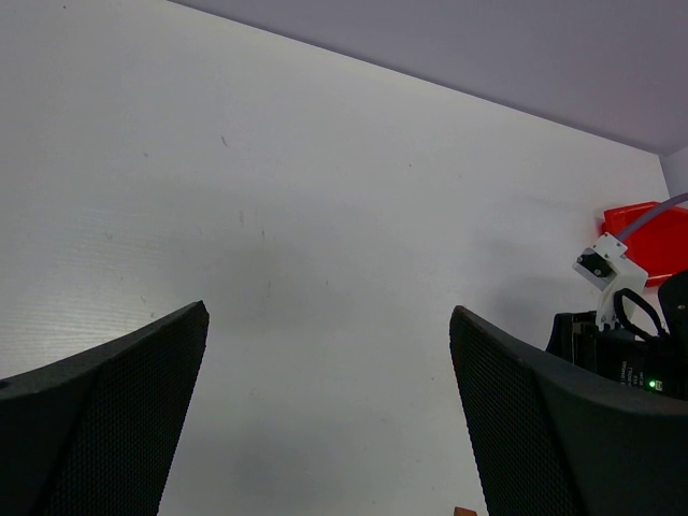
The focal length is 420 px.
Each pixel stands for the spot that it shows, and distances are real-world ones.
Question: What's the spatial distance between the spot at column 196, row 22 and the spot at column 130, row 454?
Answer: 51.0 cm or so.

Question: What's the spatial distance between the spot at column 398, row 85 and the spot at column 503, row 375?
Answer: 55.7 cm or so.

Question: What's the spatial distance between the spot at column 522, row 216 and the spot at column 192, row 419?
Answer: 51.1 cm or so.

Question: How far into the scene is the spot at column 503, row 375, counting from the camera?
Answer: Roughly 9.7 cm.

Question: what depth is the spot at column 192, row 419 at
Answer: The spot at column 192, row 419 sits about 36.7 cm away.

